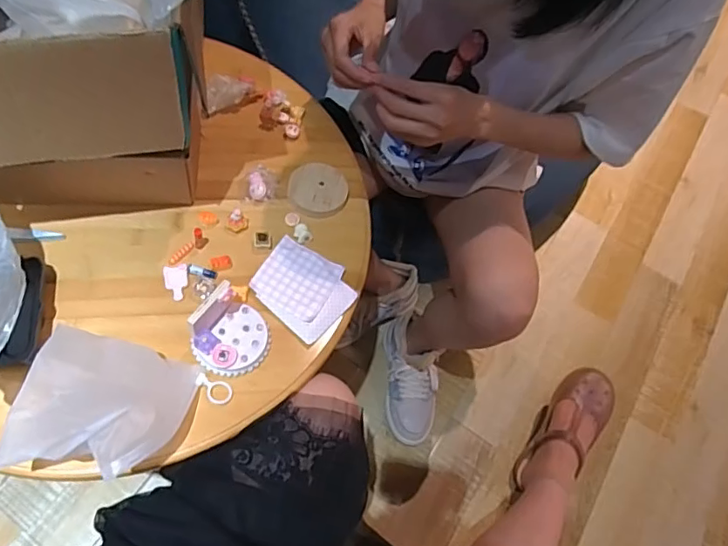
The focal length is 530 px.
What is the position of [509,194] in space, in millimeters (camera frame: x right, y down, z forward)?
(213, -117, 827)

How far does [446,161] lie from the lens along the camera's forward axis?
820 mm

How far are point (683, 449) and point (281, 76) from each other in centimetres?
101.6

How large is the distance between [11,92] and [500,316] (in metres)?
0.55

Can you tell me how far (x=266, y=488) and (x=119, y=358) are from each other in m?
0.18

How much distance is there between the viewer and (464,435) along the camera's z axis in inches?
40.98

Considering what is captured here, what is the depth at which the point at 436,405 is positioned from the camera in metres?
1.05

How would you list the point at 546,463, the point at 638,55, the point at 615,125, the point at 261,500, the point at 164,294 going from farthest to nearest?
the point at 546,463
the point at 615,125
the point at 638,55
the point at 164,294
the point at 261,500

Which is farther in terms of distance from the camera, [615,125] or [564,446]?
[564,446]

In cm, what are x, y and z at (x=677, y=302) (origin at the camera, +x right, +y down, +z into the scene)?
(68.0, 6.5, 125.2)

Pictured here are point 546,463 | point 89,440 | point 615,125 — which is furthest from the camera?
point 546,463

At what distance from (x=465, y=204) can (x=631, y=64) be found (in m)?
0.28

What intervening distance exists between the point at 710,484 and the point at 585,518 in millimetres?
266

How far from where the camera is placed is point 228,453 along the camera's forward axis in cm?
47.9

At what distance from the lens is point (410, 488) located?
0.98 metres

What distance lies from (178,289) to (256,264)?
0.09 m

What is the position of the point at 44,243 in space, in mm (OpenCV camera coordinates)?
(-340, -31, 535)

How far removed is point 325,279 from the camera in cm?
57.3

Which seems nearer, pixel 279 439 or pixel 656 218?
pixel 279 439

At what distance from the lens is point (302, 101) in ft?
2.24

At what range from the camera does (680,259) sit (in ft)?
4.26

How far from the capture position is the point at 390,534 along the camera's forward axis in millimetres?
938
